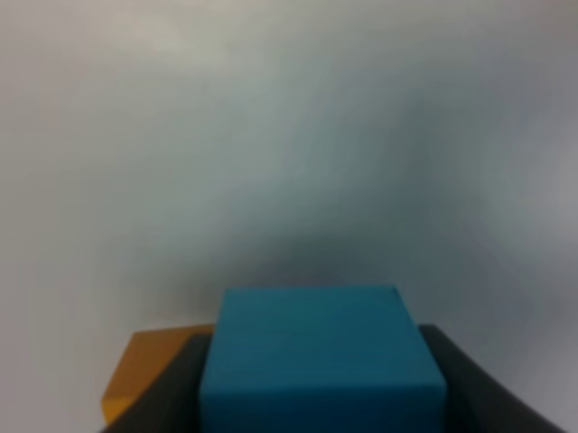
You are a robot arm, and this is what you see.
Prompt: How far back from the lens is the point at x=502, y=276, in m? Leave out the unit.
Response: 0.215

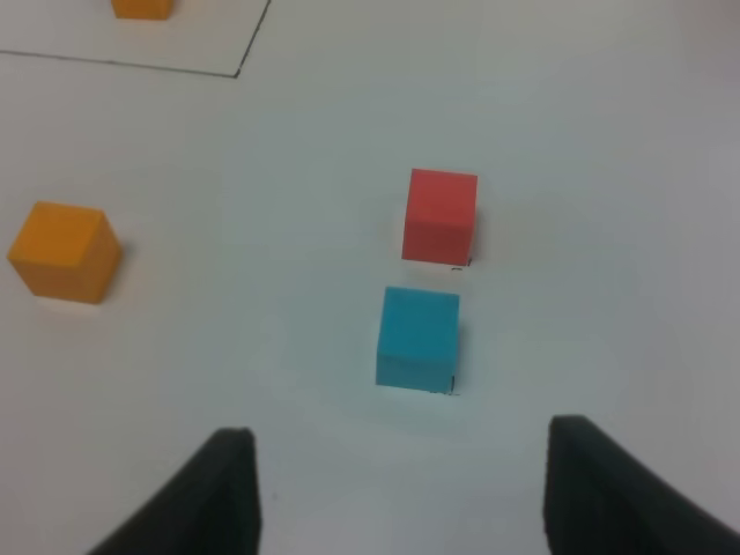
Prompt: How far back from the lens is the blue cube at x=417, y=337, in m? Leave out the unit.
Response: 0.369

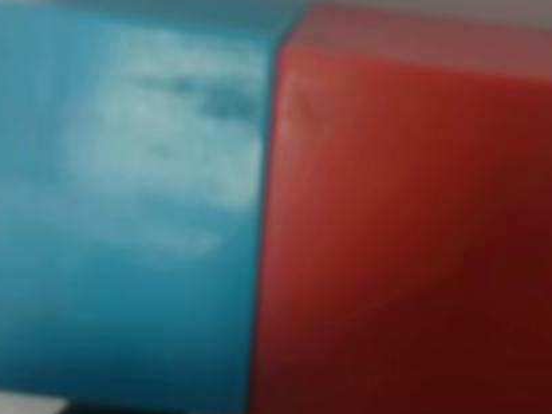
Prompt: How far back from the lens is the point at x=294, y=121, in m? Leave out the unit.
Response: 0.080

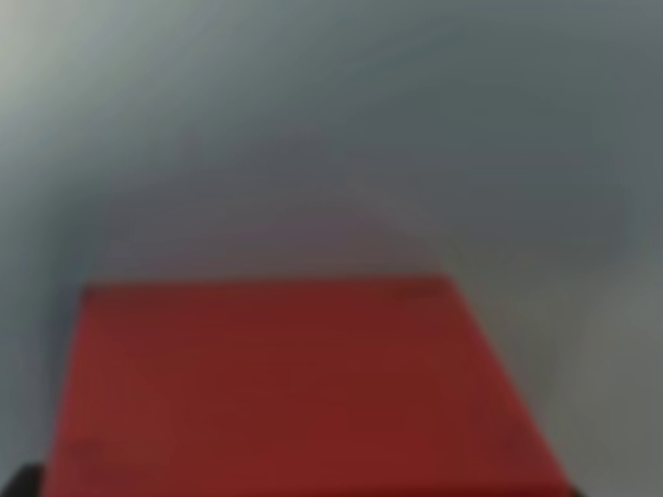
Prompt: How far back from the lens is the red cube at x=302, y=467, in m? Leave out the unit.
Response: 0.106

